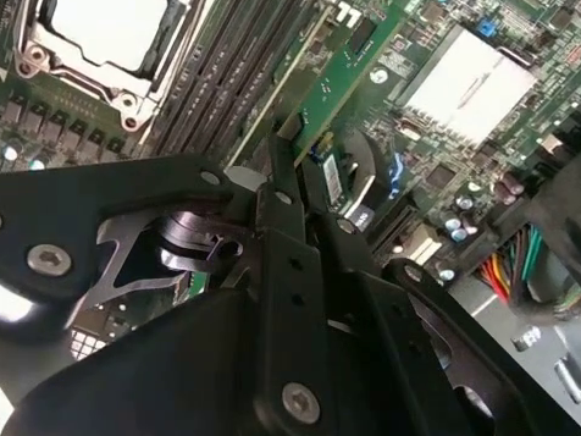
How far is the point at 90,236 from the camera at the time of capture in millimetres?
80

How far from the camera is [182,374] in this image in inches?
2.76

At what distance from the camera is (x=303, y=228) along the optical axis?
121 millimetres

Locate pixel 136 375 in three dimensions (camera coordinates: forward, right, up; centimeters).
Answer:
(6.6, -2.1, -2.2)

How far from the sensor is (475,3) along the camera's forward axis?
212mm

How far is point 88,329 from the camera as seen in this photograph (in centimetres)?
27.4

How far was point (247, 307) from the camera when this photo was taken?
8.7 cm

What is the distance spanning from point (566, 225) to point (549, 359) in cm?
6.2

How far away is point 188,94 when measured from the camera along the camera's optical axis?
0.227 m

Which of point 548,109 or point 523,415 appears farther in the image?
point 548,109

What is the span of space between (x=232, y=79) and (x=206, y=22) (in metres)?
0.029

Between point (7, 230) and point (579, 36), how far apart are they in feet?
0.798

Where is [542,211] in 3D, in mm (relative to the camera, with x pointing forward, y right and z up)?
(232, 116, 3)

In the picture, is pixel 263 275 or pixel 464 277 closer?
pixel 263 275

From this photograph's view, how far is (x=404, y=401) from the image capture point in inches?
3.04

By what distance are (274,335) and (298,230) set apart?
0.046 m

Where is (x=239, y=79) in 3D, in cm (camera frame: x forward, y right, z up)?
(22.5, -2.4, 6.5)

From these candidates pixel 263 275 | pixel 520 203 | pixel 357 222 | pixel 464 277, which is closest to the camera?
pixel 263 275

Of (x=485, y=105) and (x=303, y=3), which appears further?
(x=485, y=105)

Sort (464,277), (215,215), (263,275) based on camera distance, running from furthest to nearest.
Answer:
(464,277) → (215,215) → (263,275)

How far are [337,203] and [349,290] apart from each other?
0.088m

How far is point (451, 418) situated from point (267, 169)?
0.308 feet

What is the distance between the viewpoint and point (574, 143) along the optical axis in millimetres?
240
